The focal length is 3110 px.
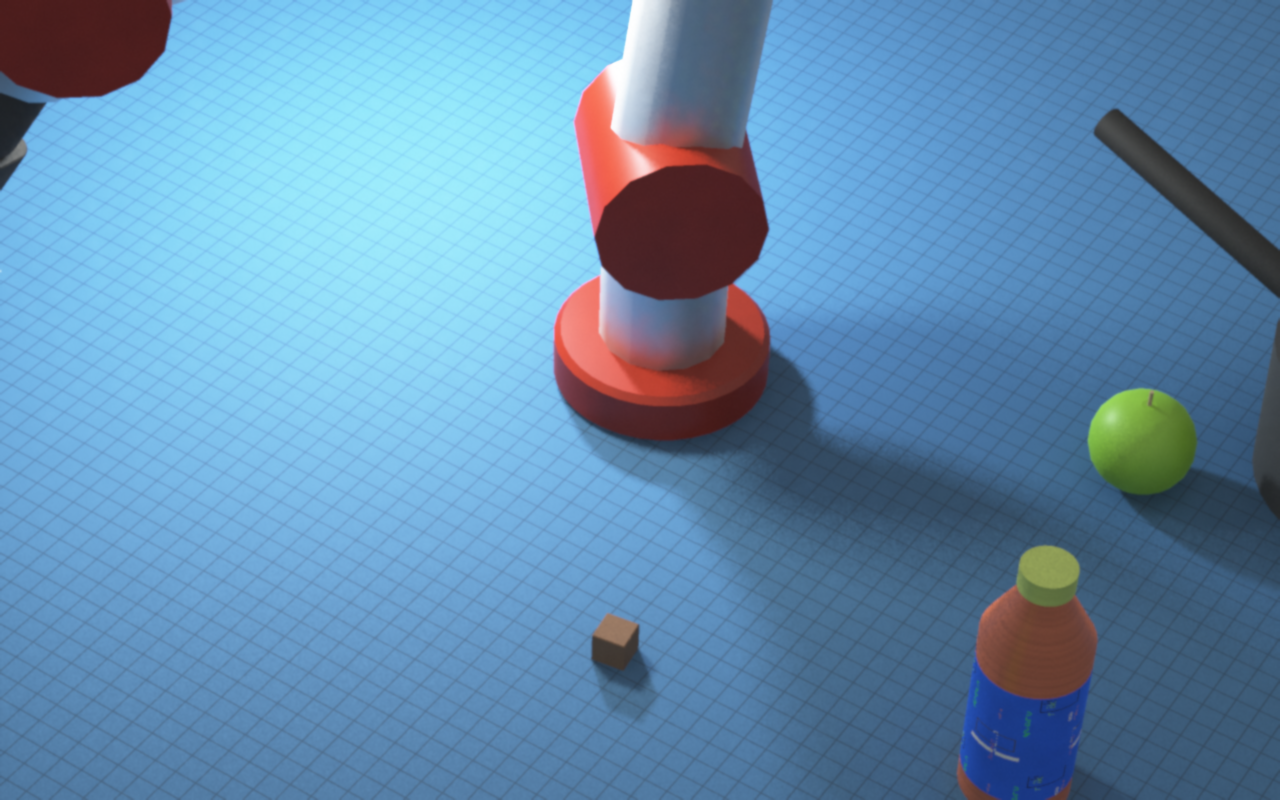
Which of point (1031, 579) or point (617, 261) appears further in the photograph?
point (617, 261)

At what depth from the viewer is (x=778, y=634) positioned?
1.730 metres

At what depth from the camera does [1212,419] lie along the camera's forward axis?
187.3cm

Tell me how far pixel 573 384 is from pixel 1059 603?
403mm

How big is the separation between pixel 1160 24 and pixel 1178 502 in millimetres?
485

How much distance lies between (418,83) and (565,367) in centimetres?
33.6

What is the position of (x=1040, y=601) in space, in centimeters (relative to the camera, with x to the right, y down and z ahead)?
(19.9, 10.0, 154.6)

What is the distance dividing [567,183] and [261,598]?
1.360ft

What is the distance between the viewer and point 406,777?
1.644 meters

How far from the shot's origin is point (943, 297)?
195.0 centimetres

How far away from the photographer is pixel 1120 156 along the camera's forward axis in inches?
74.29

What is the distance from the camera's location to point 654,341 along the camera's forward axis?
1.823 meters

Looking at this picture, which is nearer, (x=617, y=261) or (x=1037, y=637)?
(x=1037, y=637)

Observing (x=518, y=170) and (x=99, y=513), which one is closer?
(x=99, y=513)

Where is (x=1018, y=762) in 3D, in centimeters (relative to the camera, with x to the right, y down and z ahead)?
(19.5, 18.7, 160.4)

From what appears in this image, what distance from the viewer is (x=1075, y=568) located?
1550mm

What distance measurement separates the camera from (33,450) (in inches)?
71.70
